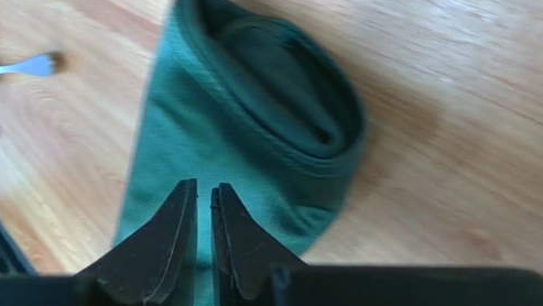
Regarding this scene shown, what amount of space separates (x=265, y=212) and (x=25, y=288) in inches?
5.44

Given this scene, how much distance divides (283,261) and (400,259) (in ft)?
0.259

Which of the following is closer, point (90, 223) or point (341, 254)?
point (341, 254)

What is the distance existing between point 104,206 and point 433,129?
0.207 meters

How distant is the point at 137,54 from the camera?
0.700 ft

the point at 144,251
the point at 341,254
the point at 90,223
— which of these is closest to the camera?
the point at 144,251

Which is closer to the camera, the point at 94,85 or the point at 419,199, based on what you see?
the point at 419,199

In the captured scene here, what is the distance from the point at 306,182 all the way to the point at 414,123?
39 mm

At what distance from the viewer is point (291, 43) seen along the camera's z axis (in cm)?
15.6

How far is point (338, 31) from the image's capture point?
14.4cm

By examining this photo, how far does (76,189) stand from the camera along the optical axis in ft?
0.984

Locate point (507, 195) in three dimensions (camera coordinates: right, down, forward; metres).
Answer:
(0.058, 0.010, 0.128)

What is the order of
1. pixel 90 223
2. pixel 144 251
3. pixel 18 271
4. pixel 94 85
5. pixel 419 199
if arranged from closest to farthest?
1. pixel 144 251
2. pixel 419 199
3. pixel 94 85
4. pixel 90 223
5. pixel 18 271

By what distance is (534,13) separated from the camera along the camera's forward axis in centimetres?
11.2

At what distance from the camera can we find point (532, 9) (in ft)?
0.369

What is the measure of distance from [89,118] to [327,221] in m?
0.161

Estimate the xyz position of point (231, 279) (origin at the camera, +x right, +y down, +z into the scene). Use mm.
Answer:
(-6, 20, 75)

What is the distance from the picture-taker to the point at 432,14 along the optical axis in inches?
4.96

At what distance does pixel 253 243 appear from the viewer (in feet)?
0.304

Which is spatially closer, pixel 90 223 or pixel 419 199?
pixel 419 199

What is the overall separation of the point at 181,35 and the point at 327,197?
7.3cm

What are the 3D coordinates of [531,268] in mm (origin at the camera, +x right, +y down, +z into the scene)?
(64, 29, 130)

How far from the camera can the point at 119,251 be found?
0.283 feet
